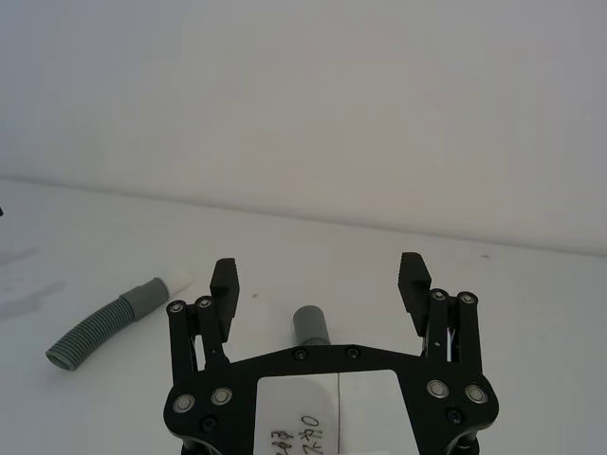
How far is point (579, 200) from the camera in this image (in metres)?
0.403

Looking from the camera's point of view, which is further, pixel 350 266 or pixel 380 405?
pixel 350 266

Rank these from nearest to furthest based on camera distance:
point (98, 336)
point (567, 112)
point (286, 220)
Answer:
1. point (98, 336)
2. point (567, 112)
3. point (286, 220)

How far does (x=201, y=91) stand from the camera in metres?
0.411

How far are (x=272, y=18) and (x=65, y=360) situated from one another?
34.2 cm

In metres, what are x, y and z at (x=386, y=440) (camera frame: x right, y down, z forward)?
(0.020, 0.054, 0.093)

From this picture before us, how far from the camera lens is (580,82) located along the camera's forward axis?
343mm

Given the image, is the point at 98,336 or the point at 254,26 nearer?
the point at 98,336

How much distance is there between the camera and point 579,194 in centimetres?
40.0

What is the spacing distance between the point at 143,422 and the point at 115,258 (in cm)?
19.6

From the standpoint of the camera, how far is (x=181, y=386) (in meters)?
0.112

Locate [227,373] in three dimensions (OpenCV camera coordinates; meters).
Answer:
(-0.024, 0.045, 0.114)

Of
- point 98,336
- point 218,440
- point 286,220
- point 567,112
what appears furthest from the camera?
point 286,220

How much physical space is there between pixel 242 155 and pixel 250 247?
0.113 metres

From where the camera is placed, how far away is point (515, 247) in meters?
0.444

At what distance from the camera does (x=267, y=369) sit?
0.115m

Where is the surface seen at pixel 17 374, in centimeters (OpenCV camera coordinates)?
(-21.8, 11.2, 27.9)

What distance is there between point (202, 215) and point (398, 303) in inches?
10.34

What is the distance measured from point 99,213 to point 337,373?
0.447 metres

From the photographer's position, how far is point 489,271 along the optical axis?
40.5cm

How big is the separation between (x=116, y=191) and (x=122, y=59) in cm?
18.2

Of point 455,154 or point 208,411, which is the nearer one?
point 208,411

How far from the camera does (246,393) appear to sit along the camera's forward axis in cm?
10.8
